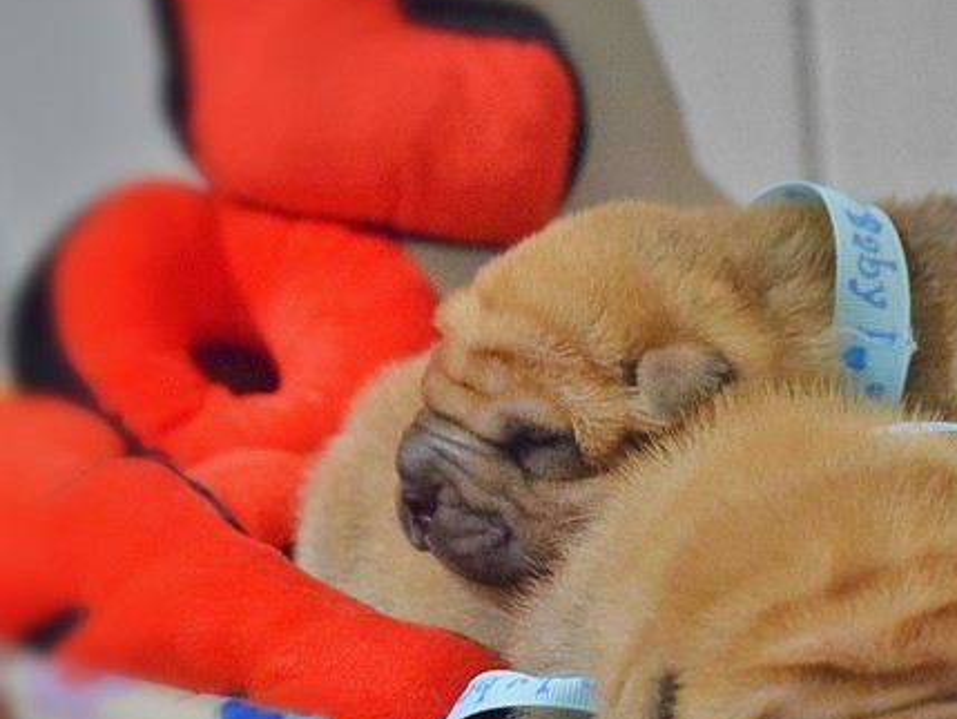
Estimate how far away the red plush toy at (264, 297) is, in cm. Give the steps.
Endpoints: (53, 323), (432, 326)
Actual size ≈ 7.1 cm
Apparent size = √((432 - 53)² + (326 - 323)²) = 379 px
Focal length ≈ 4340 px
Depth = focal length × actual size / apparent size = 4340 × 7.1 / 379 = 81.3 cm
